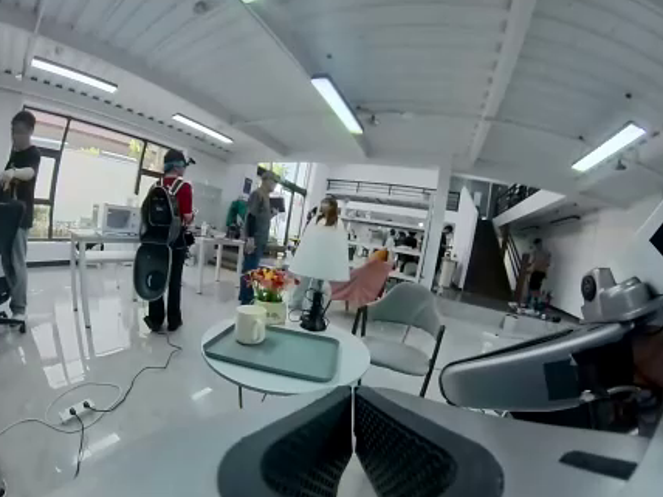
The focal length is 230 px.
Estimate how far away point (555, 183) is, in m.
3.23
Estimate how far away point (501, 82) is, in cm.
152.6
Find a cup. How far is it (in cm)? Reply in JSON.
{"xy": [251, 318], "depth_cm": 57.9}
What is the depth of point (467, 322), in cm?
379.9
